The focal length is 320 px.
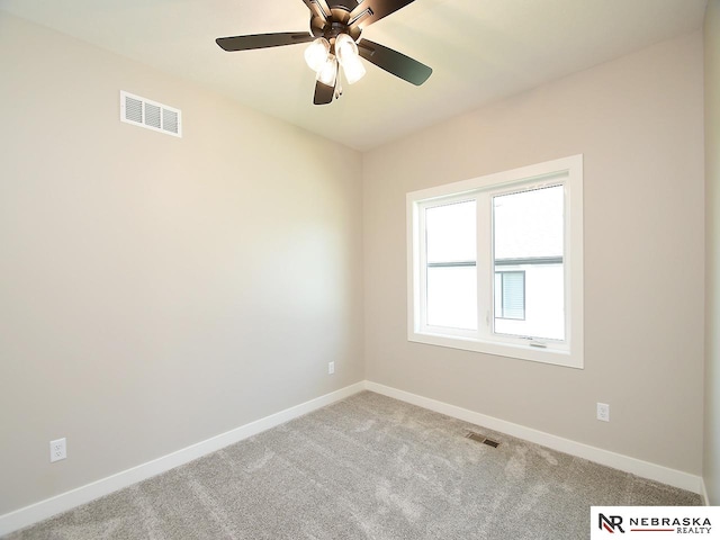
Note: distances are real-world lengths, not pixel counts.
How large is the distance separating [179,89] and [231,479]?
2.74m

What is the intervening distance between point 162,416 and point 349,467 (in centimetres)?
135

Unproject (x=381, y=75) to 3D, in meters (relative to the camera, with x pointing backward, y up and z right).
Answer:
(-2.29, 1.39, 0.16)

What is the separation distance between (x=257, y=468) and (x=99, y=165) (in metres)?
2.23

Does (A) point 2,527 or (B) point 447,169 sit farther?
(B) point 447,169

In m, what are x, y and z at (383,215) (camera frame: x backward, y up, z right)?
(-3.58, 0.61, 0.26)

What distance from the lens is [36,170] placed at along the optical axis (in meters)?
1.80

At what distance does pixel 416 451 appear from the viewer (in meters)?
2.40

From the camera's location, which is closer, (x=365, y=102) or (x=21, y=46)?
(x=21, y=46)

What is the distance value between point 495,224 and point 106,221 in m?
2.95

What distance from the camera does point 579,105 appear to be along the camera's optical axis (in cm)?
229

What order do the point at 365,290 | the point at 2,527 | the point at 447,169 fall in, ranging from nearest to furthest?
1. the point at 2,527
2. the point at 447,169
3. the point at 365,290

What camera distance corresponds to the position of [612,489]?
1929 mm

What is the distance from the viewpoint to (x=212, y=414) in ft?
8.15

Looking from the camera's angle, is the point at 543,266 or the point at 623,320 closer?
the point at 623,320

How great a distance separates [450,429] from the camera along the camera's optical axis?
2744 millimetres

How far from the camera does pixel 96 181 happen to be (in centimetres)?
198

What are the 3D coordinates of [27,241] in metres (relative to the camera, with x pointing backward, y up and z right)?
(-1.77, 0.16, -1.84)

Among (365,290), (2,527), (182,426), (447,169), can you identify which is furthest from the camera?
(365,290)

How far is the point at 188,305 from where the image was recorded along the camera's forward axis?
2371 millimetres

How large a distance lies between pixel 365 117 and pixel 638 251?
2.33m

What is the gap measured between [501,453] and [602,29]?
9.30ft

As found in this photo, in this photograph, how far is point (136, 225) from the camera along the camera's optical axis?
213cm
